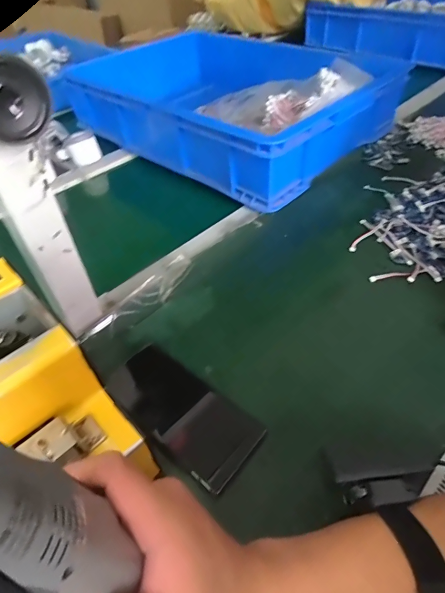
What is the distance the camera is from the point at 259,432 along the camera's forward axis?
0.342m

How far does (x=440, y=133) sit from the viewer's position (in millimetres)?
728

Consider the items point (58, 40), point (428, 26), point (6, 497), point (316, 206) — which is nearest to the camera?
point (6, 497)

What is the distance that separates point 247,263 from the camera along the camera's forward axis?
0.500m

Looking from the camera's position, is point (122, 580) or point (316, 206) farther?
point (316, 206)

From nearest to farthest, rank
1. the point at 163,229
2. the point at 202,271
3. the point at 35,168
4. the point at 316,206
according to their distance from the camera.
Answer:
the point at 35,168, the point at 202,271, the point at 316,206, the point at 163,229

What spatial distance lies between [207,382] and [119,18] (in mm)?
2447

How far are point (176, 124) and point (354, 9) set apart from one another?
0.829 metres

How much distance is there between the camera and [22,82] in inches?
9.75

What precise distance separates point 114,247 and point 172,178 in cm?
19.4

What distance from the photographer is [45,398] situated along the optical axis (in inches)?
10.01

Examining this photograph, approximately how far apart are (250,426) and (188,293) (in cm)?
19.2

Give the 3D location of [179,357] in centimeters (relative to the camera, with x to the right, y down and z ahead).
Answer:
(-4.6, 6.6, 39.9)

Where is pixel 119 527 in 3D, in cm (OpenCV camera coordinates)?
(-4.8, 10.9, 17.4)

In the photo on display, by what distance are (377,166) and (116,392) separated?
59.0cm

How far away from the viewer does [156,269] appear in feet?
1.634

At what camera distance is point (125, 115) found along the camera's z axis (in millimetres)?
700

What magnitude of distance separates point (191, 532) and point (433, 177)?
62.7cm

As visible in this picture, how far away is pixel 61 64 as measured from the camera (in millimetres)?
1202

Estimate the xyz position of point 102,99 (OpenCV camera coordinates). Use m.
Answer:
(-0.234, -0.384, 0.718)

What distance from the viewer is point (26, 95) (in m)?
0.253

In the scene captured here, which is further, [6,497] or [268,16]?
[268,16]

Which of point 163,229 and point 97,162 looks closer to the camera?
point 97,162
